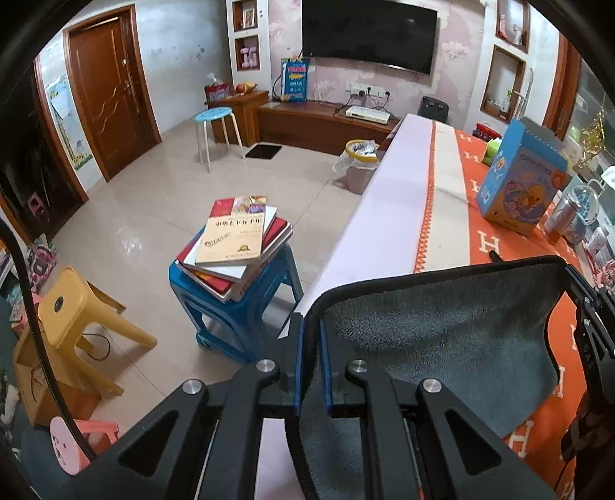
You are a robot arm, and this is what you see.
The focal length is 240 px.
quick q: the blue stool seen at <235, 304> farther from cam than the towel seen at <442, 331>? Yes
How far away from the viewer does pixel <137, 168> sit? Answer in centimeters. 197.2
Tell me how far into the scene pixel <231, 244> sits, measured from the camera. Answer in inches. 20.0
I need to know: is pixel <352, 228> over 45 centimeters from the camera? No
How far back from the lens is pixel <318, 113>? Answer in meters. 1.655
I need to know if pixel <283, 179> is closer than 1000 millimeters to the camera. No
